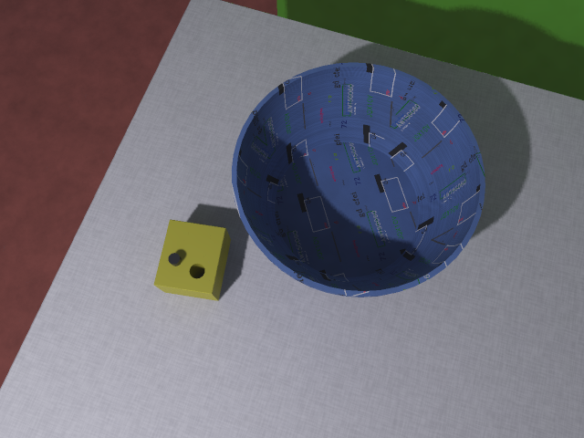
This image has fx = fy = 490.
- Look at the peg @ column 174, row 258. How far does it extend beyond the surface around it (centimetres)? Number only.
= 0.8
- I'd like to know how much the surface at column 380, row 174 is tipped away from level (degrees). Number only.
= 0
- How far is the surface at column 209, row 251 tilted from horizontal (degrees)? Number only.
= 0
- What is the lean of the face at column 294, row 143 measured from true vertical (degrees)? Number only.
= 23
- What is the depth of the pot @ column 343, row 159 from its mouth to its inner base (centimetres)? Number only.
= 9.2
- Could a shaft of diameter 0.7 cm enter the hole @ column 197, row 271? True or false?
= true
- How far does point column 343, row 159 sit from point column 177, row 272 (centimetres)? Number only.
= 20.7
